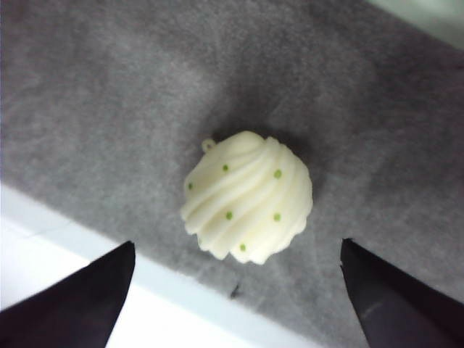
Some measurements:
gripper tip distance to the ribbed bun at column 248, row 196 (centimetres) = 2.1
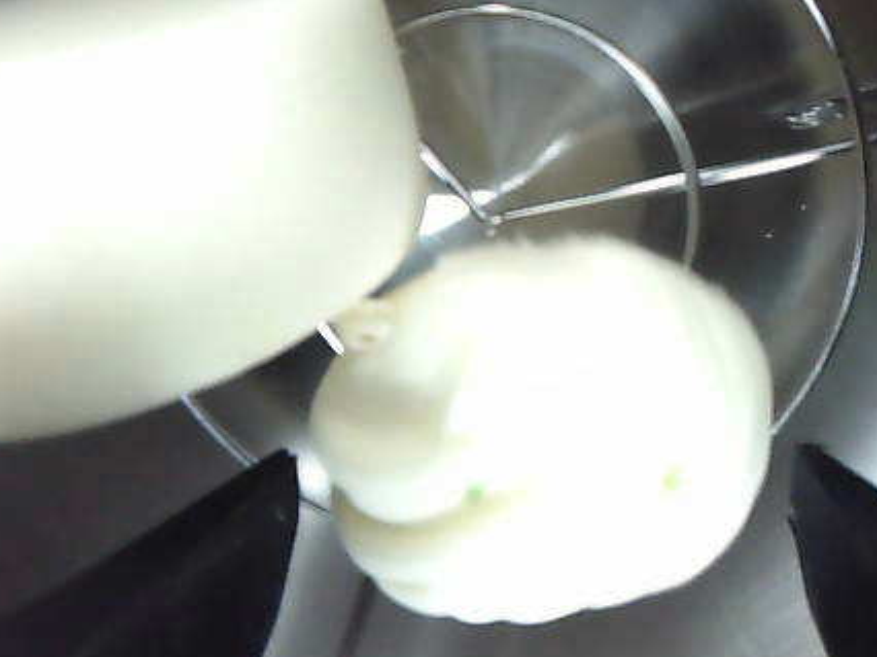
gripper tip distance to the ribbed bun at column 548, row 423 (centimetres) = 1.3
